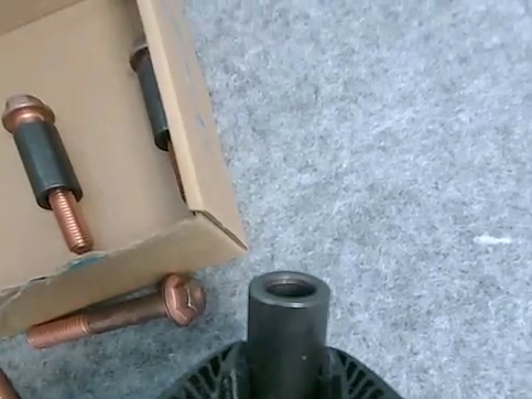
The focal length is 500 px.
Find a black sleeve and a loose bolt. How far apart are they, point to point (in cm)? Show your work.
Black sleeve: at (290, 343), depth: about 11.3 cm
Loose bolt: at (114, 313), depth: about 19.6 cm
Difference across the image: about 7.3 cm
Depth difference = 19.6 - 11.3 = 8.3 cm
Distance = sqrt(difference across the image^2 + depth difference^2) = sqrt(7.3^2 + 8.3^2) = 11.1 cm
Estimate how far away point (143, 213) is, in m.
0.213
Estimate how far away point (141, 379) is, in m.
0.198
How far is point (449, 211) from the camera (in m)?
0.192
